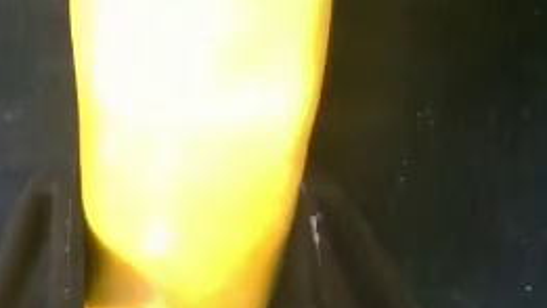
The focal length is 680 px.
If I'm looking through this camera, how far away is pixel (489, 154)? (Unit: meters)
0.133m

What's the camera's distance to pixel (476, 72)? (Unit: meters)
0.124m

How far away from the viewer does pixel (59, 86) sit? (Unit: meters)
0.116m

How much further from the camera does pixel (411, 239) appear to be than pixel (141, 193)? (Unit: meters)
0.043m

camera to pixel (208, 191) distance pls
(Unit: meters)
0.099m

